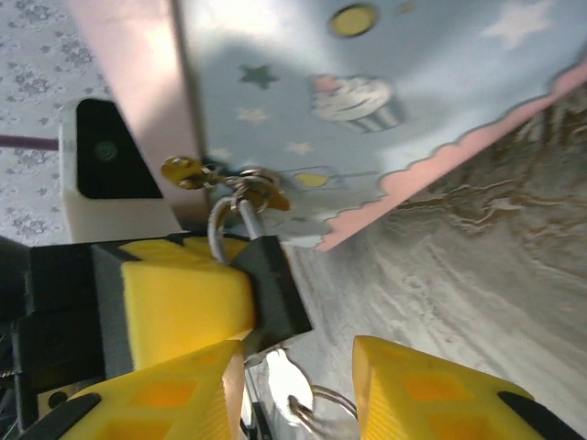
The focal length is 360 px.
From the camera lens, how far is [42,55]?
57.9 centimetres

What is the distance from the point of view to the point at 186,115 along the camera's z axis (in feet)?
0.25

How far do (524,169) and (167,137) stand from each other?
9.7 cm

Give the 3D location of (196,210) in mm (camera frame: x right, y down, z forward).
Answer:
(-35, -4, 129)

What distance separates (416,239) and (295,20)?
114 mm

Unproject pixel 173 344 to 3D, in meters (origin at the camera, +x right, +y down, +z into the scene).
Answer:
(-0.032, 0.033, 0.095)

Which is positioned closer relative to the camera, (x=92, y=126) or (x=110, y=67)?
(x=110, y=67)

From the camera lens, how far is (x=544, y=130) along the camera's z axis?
9.5 cm

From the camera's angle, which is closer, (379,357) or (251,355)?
(379,357)

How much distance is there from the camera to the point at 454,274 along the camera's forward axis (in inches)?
5.01

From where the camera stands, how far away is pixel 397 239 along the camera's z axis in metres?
0.16

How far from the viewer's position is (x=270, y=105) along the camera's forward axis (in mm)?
75

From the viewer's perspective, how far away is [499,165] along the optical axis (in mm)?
109

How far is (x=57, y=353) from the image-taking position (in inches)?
5.16

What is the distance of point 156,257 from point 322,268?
0.16m

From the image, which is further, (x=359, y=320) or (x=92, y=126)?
(x=359, y=320)

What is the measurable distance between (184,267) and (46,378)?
0.273 ft

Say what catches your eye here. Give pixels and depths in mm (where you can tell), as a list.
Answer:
- pale blue tin (367,55)
- thin shackle (220,228): 120 mm
- wire ring (323,408)
- brass clasp (183,170): 99 mm
